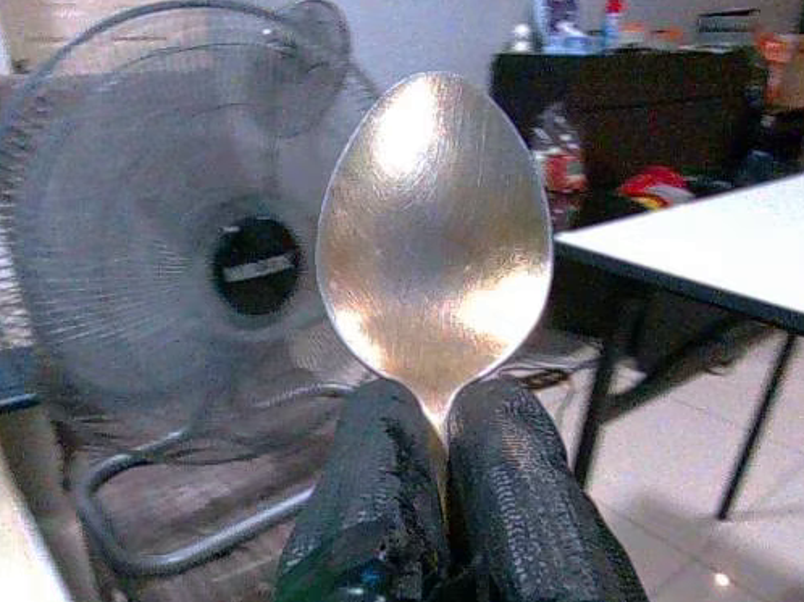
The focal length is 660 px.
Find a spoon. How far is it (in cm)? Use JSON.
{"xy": [433, 241], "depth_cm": 11.6}
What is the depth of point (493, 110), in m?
0.115
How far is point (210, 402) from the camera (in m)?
0.660
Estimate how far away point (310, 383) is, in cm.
73.0
